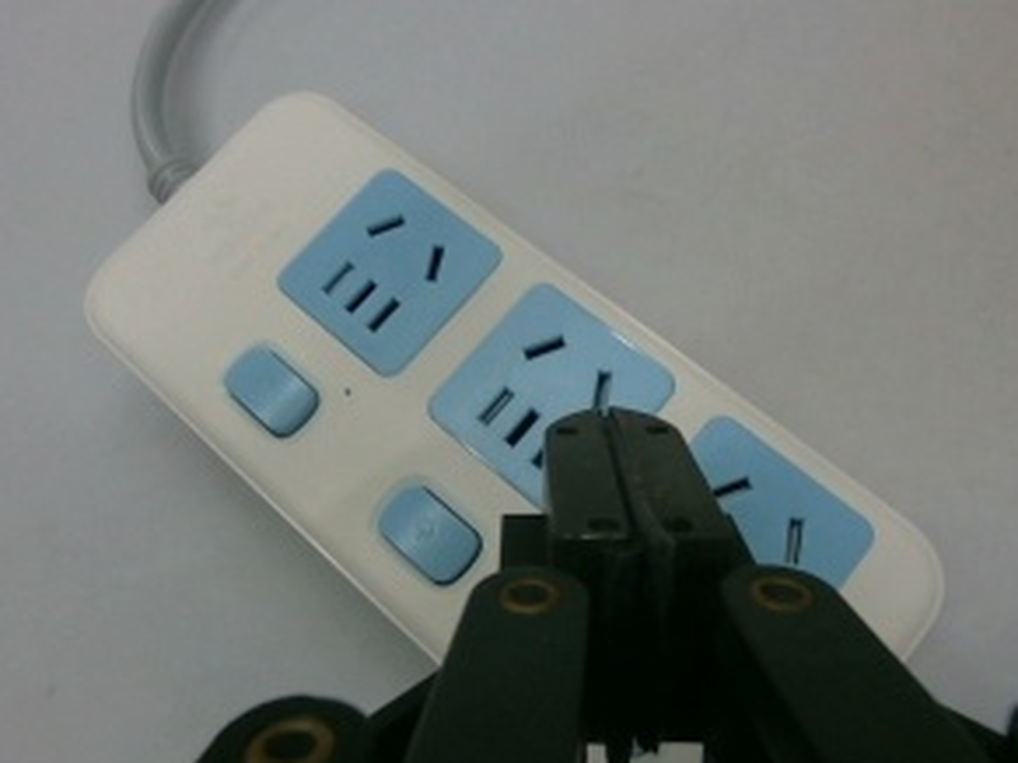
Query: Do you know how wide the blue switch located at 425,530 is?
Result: 0.011 meters
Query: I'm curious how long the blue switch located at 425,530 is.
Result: 0.018 meters
